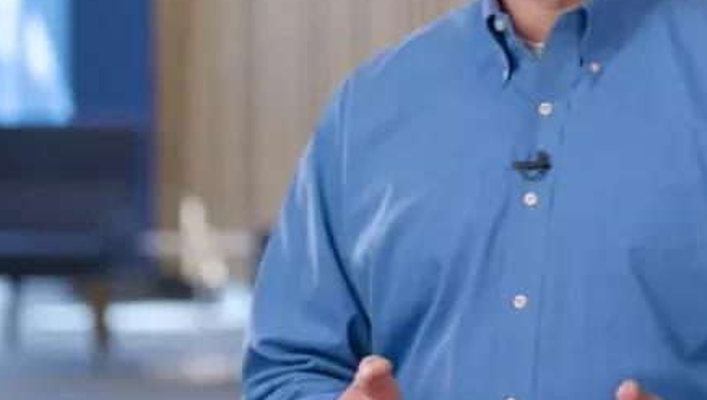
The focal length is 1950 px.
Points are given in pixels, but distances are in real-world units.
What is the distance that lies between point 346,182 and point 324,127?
0.06m

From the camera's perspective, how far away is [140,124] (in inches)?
343

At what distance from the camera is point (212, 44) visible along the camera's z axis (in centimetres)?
947

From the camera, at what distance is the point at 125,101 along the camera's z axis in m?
10.4

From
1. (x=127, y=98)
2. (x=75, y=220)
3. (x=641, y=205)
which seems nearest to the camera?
(x=641, y=205)

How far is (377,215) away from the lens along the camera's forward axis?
159cm

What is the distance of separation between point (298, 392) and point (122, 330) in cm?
749

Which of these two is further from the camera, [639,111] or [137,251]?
[137,251]

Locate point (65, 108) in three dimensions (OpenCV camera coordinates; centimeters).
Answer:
(-154, -50, 1068)

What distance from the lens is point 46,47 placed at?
1067 cm

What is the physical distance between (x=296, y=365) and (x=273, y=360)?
22 millimetres

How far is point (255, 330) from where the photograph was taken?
1676mm

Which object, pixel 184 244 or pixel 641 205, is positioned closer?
pixel 641 205

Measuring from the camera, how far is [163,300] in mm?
8775

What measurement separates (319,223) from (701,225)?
345 mm

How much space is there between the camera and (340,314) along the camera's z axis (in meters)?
1.65

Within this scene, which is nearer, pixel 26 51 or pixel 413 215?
pixel 413 215

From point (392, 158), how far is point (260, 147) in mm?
7651

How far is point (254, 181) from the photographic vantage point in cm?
931

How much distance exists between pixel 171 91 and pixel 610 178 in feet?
27.5

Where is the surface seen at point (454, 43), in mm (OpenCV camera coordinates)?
(84, -131, 1631)

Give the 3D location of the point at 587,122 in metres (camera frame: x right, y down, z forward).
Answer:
(0.19, -0.06, 1.54)

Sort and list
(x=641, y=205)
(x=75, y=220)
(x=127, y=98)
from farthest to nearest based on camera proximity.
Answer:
(x=127, y=98) > (x=75, y=220) > (x=641, y=205)
